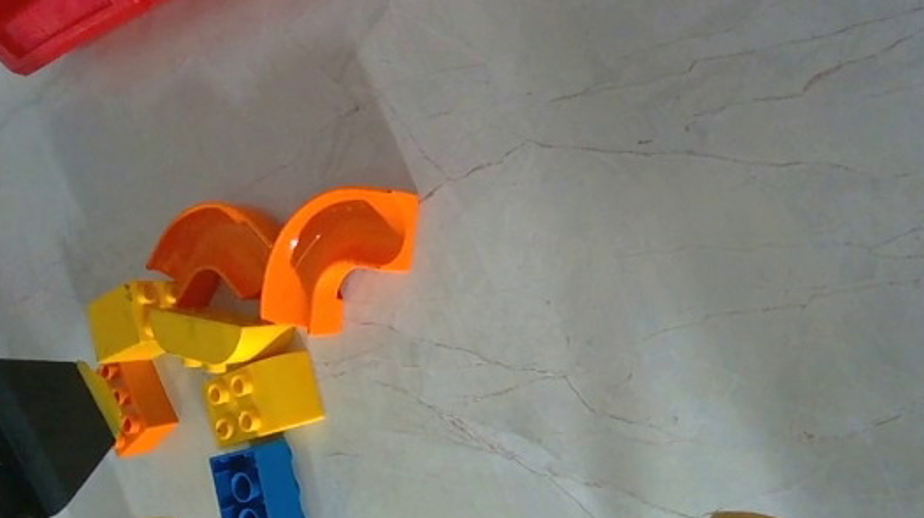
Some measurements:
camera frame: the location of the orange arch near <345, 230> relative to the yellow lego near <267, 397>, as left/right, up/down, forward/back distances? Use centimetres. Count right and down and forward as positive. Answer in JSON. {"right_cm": 3.6, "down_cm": -7.1, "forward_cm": -1.5}
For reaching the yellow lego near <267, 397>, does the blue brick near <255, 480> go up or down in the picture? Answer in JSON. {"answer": "up"}
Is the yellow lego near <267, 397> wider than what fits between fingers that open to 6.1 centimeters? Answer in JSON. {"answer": false}
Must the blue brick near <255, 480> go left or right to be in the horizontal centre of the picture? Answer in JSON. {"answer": "right"}
